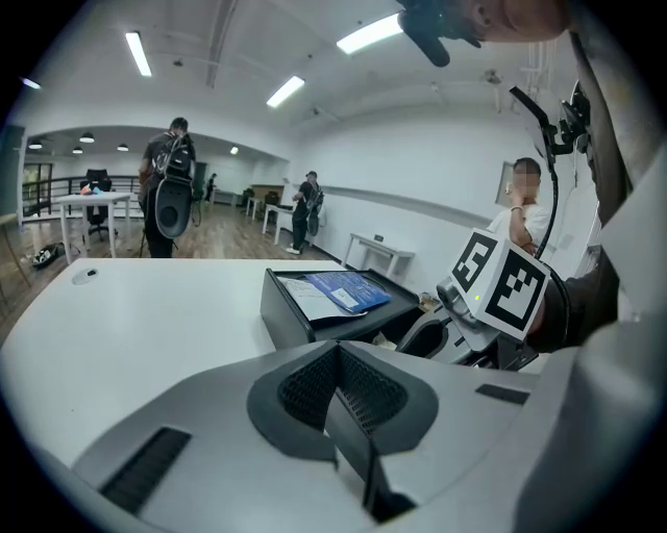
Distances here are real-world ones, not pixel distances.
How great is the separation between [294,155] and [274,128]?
934mm

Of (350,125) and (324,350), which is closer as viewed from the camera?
(324,350)

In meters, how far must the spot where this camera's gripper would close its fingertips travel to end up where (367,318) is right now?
0.09

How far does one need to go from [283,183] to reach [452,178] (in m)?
4.40

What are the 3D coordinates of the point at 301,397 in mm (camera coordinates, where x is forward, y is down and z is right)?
(64, 65, -17)

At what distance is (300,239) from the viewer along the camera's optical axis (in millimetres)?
3020

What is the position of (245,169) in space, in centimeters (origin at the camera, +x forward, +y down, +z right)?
(463.9, -340.5, -319.5)

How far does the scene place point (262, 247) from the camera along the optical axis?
9.103 feet

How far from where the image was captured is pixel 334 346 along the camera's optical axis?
0.10 metres

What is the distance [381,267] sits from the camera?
7.970 ft

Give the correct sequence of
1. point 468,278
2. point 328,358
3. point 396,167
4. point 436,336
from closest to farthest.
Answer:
point 328,358 → point 468,278 → point 436,336 → point 396,167

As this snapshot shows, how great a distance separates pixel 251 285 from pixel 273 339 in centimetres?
15.4

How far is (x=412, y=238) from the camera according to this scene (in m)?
2.06

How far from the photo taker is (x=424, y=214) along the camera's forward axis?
1.91m

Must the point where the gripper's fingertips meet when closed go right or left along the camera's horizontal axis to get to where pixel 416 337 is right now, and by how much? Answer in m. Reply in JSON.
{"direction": "right", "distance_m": 0.095}

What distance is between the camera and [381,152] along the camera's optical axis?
87.40 inches

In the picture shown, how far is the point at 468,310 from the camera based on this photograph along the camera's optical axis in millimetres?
117

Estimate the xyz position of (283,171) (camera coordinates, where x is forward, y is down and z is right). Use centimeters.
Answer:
(422.2, -283.3, -155.8)

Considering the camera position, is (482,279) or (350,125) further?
(350,125)

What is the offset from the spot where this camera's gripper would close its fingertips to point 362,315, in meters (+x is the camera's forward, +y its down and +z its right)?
(0.080, 0.010, 0.025)

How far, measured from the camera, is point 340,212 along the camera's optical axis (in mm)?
3003

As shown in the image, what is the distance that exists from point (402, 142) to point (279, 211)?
8.619ft

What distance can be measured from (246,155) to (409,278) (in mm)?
6202

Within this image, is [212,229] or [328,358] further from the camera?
[212,229]

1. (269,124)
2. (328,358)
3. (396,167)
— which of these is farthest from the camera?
(269,124)

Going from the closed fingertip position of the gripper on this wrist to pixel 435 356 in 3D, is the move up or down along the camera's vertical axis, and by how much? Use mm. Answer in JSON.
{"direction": "down", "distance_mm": 38}

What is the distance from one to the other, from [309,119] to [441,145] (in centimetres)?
322.4
